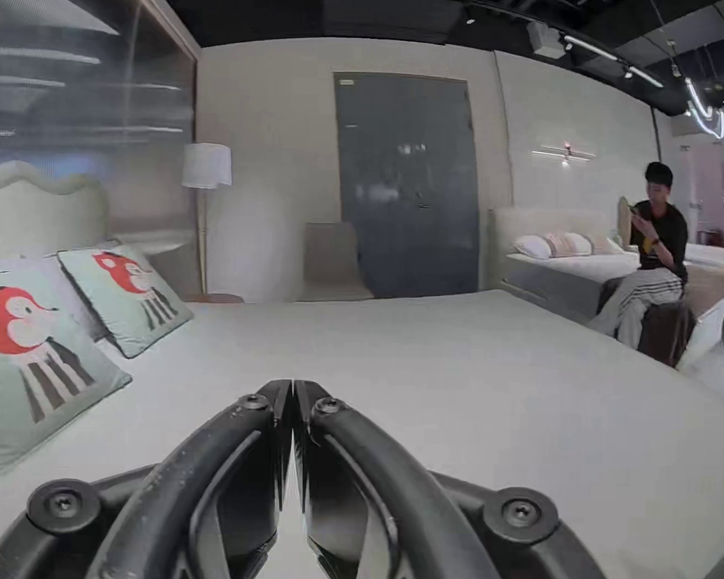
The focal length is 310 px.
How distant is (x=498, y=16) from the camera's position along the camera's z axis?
104.12 inches

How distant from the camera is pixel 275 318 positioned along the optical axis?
114.3 cm

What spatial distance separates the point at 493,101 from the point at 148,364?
147.60 inches

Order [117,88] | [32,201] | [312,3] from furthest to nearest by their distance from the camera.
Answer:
[312,3] → [117,88] → [32,201]

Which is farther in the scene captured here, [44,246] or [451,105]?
[451,105]

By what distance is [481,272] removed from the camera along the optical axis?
10.651 ft

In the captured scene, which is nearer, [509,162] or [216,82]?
[216,82]

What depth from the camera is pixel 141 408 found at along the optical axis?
508mm

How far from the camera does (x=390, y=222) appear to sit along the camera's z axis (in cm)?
294.9

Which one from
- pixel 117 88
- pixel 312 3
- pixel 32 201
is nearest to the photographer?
pixel 32 201

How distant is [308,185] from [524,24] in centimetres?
360.5

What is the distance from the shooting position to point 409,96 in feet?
8.884

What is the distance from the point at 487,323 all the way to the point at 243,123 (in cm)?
267.2

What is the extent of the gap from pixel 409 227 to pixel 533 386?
2491 mm

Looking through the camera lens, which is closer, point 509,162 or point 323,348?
point 323,348

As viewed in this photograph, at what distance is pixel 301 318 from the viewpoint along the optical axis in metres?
1.151

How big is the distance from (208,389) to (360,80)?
3.015 metres

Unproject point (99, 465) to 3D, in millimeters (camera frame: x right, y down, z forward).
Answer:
(-396, 308, 328)

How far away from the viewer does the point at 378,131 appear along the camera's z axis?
2737 mm

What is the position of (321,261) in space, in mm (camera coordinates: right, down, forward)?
(-272, -191, 2101)

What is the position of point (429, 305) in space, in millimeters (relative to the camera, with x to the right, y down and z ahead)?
(286, 71, 1315)

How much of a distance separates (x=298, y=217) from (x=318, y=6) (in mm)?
2031

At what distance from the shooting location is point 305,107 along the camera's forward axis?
2.560 metres
